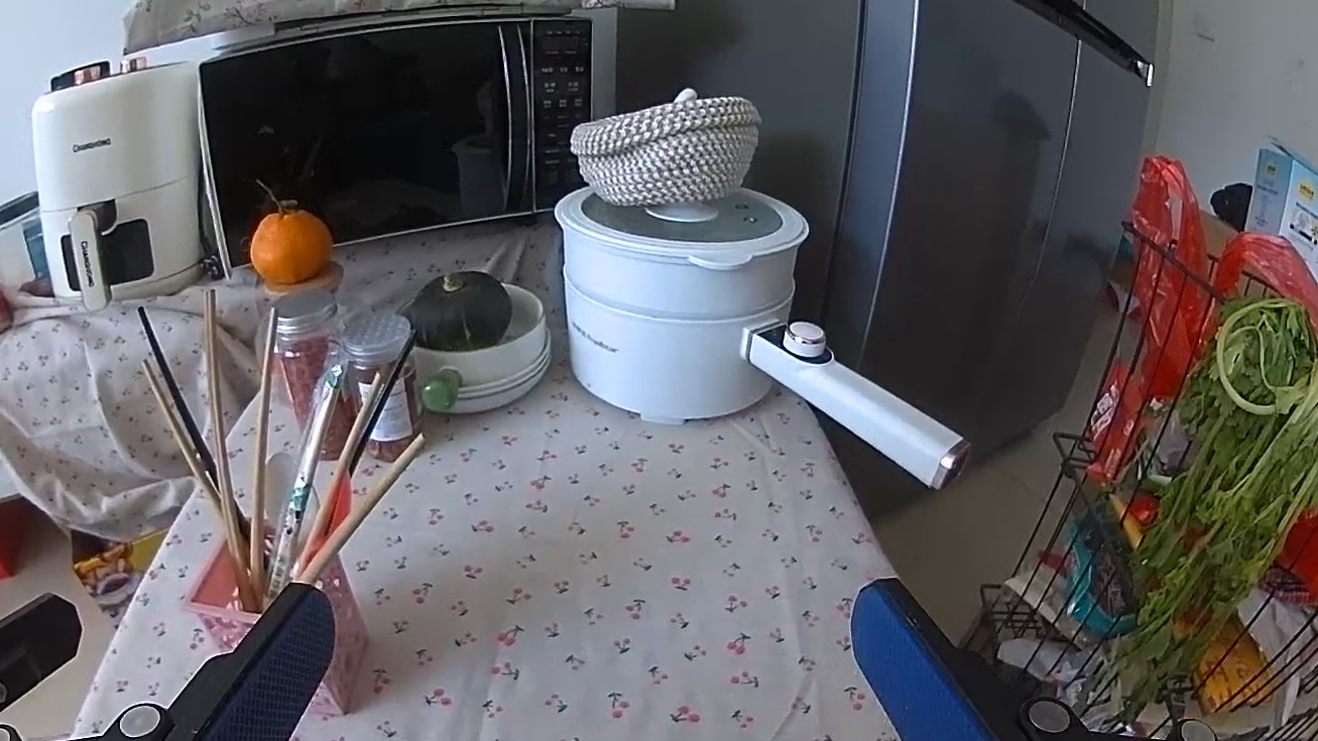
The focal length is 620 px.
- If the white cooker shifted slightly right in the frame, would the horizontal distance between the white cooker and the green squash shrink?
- no
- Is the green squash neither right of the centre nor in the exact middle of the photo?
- yes
